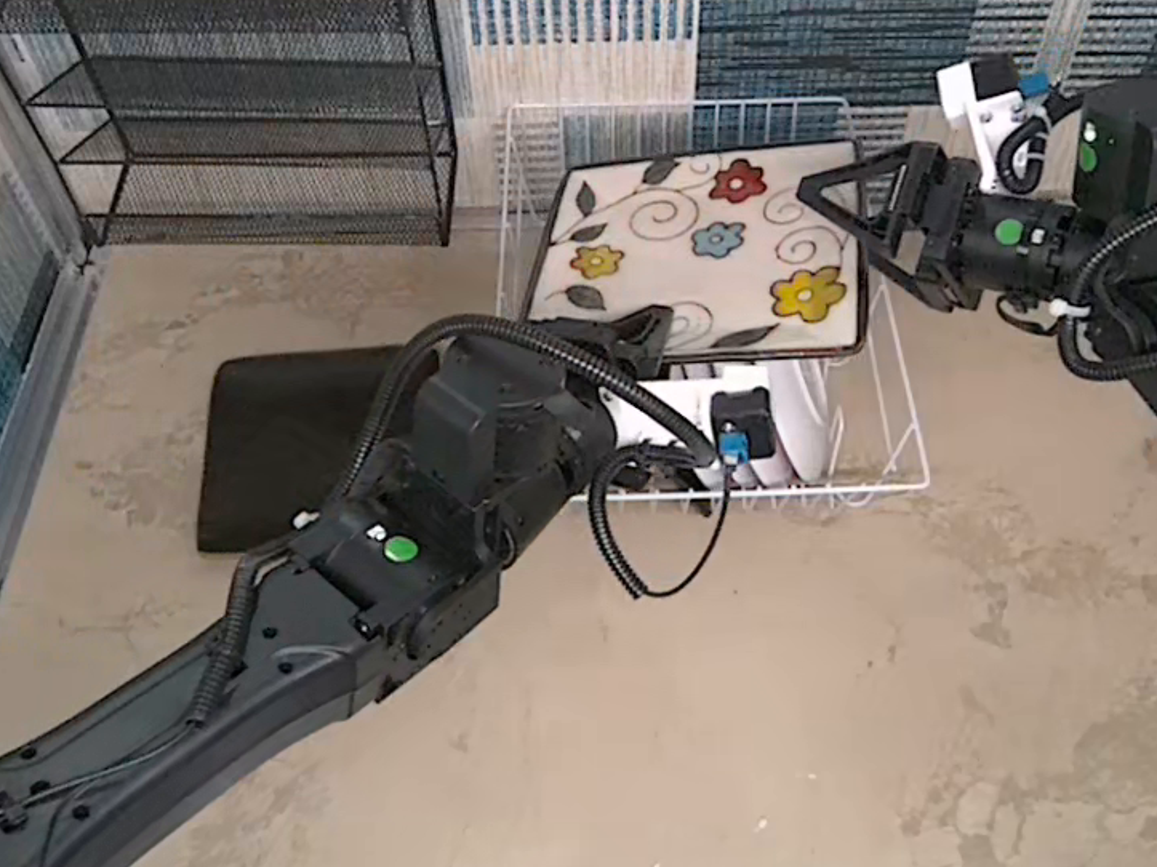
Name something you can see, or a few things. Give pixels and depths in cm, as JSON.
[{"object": "black mesh shelf rack", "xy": [199, 63], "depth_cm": 112.5}]
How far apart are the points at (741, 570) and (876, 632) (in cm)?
11.6
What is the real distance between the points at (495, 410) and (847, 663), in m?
0.505
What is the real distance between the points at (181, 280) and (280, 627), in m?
0.773
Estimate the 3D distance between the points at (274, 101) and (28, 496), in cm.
42.2
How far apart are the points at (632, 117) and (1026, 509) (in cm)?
51.1
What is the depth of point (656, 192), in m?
0.838
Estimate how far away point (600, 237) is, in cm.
81.9
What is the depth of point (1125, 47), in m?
1.127
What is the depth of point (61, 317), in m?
1.214
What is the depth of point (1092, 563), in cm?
98.1
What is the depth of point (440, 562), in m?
0.570
